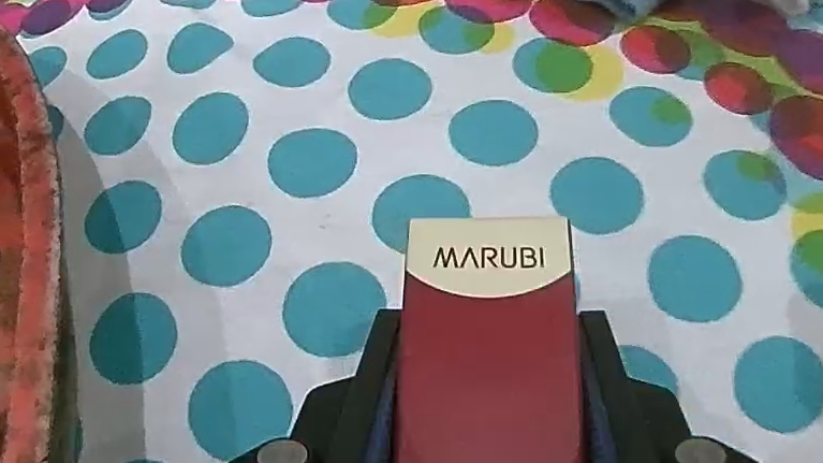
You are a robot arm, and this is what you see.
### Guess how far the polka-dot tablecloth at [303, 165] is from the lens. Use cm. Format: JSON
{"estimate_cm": 17.5}

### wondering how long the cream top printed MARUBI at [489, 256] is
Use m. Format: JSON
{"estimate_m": 0.027}

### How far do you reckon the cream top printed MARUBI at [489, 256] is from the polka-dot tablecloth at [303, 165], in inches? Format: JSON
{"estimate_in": 3.3}

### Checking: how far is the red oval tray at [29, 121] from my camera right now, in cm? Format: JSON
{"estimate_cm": 13.4}

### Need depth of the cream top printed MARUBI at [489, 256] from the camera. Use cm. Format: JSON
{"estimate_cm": 10.9}

